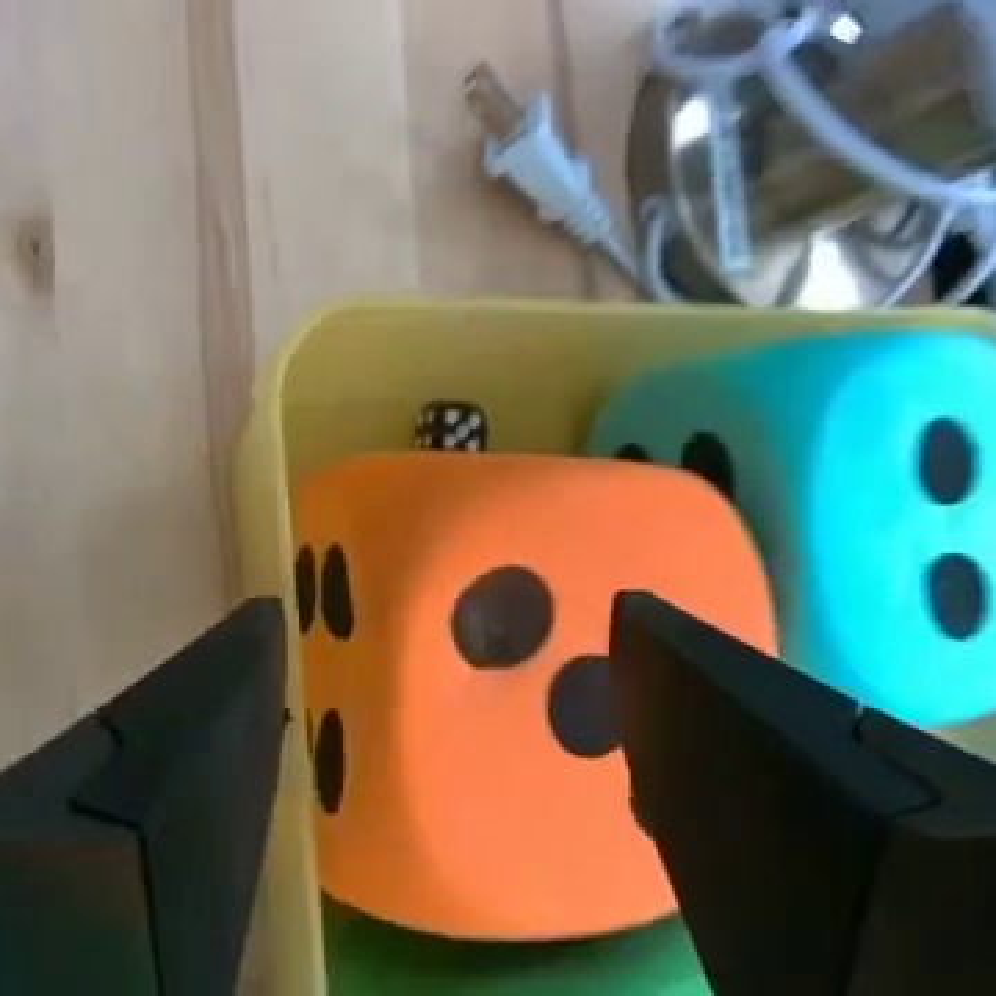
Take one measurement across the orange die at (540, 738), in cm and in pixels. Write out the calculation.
Physical size ≈ 7.9 cm
Endpoints: (533, 454), (546, 938)
Size in pixels = √((546 - 533)² + (938 - 454)²) = 484 px
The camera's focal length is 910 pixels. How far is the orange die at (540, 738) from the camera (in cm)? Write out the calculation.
Depth = focal length · physical size / size in pixels = 910 · 7.9 / 484 = 14.9 cm
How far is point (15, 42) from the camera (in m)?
0.199
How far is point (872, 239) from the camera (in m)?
0.255
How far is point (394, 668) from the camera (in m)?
0.144
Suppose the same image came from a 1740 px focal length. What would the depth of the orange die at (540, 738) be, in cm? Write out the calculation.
Depth = focal length · physical size / size in pixels = 1740 · 7.9 / 484 = 28.4 cm
